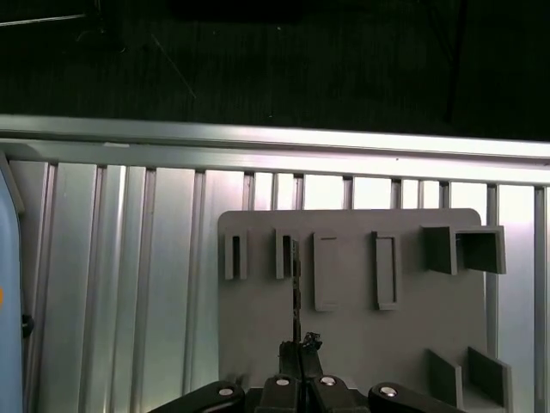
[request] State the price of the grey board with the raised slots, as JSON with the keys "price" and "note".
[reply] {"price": null, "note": "The price can't be told from the photo."}
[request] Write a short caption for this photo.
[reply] Gripper facing a grey board on ribbed metal
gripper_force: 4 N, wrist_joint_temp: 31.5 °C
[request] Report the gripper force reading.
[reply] The gripper force reading is 4 N.
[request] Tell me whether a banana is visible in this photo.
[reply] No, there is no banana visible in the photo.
[request] Distance from point (326, 365) to the point at (130, 259)? Roughly is fine.
[reply] 172 millimeters.
